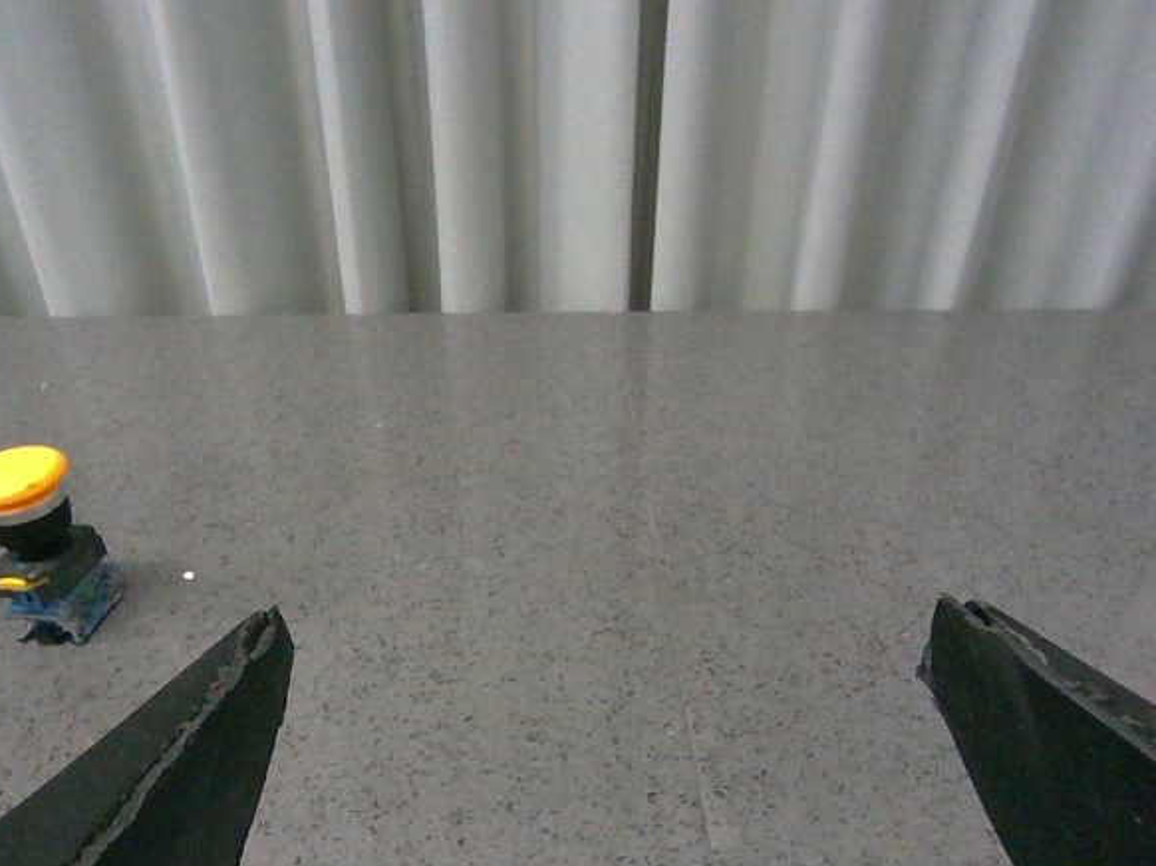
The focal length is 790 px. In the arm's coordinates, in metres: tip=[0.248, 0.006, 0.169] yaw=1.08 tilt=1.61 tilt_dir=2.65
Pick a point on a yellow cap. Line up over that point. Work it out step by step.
Yellow cap: at (10, 481)
Going straight down, the gripper lands: below the image
Gap right in the image ≈ -0.201 m
Gap up in the image ≈ 0.176 m
Image right, in the arm's axes = (cos(yaw), sin(yaw)) = (cos(1.08), sin(1.08)) = (0.471, 0.882)
Image up, in the arm's axes = (-sin(yaw), cos(yaw)) = (-0.882, 0.471)
Move = gap right × image right + gap up × image up = -0.201 × (0.471, 0.882) + 0.176 × (-0.882, 0.471) = (-0.250, -0.094) m
Target = tip + move = (0.248, 0.006) + (-0.250, -0.094) = (-0.002, -0.088) m
Length of the move = √((-0.250)² + (-0.094)²) = 0.267 m
Lined up before moving (within 0.02 m)? 0.267 ≥ 0.02, so no
